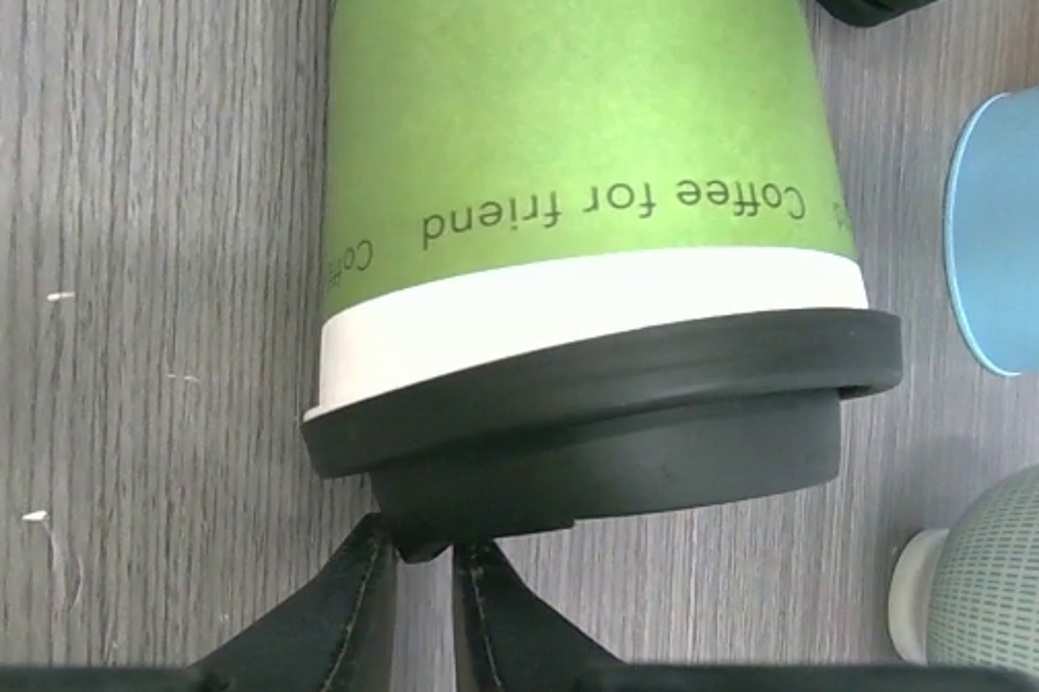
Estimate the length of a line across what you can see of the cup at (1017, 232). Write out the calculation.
True span: about 9.8 cm
Edge pixels: (1017, 93), (1017, 373)
Apparent span = 373 - 93 = 280 px
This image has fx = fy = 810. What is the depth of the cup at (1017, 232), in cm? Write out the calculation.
Depth = focal length * true span / apparent span = 810 * 9.8 / 280 = 28.4 cm
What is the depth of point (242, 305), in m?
0.14
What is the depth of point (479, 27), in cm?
9.9
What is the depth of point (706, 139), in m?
0.10
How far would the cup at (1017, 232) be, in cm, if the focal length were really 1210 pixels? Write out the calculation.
Depth = focal length * true span / apparent span = 1210 * 9.8 / 280 = 42.4 cm
